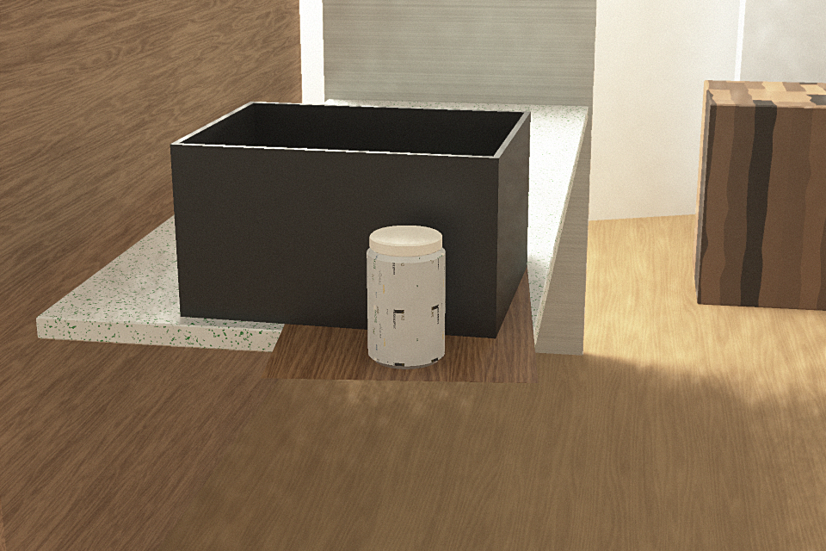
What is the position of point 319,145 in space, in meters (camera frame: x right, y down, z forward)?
(-0.132, -0.184, 1.839)

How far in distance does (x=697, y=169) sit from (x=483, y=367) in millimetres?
3167

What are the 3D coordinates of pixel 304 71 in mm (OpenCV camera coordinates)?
(-341, -641, 4084)

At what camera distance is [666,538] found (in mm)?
2352

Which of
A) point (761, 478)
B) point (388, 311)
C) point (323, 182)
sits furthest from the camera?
point (761, 478)

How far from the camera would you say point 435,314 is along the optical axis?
4.769ft

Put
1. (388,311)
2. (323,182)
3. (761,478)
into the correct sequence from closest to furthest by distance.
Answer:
(388,311), (323,182), (761,478)

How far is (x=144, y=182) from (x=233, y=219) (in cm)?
63.6

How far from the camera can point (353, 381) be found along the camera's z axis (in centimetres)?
306.7

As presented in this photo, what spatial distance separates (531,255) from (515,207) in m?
0.229

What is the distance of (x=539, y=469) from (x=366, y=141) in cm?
103.5

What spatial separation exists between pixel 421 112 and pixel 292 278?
1.134ft

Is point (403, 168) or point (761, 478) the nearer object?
point (403, 168)

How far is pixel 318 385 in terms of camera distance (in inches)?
119.97

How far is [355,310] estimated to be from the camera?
62.35 inches

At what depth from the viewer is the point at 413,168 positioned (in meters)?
1.515

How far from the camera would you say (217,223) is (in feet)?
5.208

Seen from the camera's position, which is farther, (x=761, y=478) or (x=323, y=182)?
(x=761, y=478)

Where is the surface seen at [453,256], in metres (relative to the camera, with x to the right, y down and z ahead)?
(0.047, -0.023, 1.537)

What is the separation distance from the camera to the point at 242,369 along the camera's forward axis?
2.780 meters

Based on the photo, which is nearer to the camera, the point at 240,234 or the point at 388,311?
the point at 388,311

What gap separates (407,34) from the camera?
3.063m

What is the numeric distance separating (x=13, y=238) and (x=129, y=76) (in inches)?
18.17
